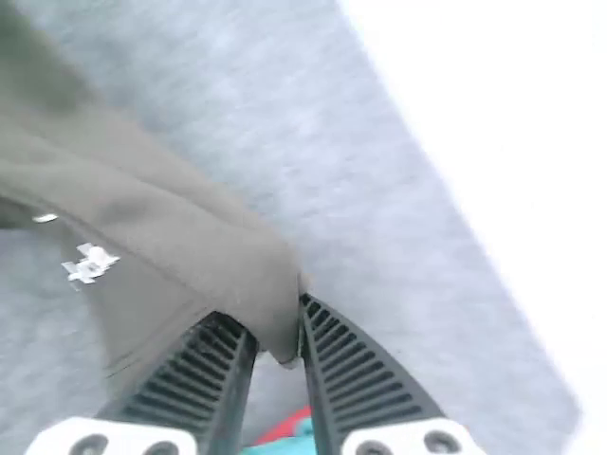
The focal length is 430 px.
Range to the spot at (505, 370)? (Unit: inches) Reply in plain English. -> From the viewpoint of this photo, the spot at (505, 370) is 20 inches away.
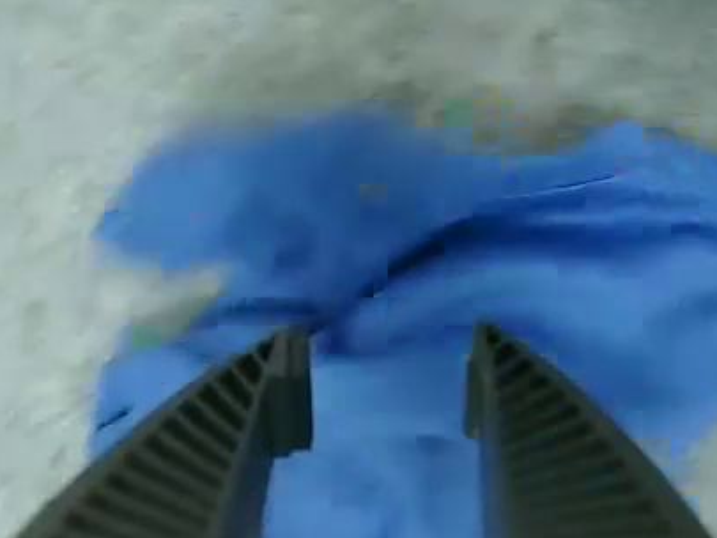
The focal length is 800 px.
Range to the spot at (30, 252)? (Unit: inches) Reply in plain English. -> From the viewpoint of this photo, the spot at (30, 252) is 15 inches away.
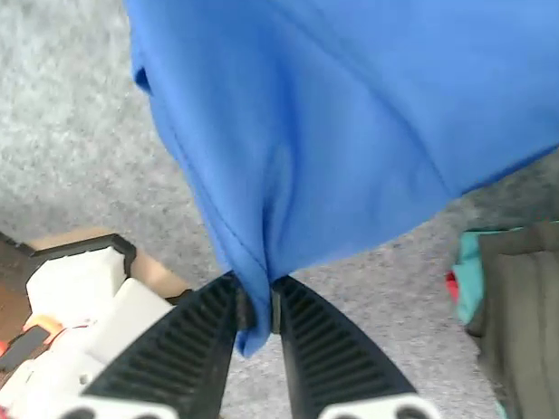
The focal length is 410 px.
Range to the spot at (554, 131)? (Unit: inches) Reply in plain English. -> From the viewpoint of this photo, the spot at (554, 131) is 6 inches away.
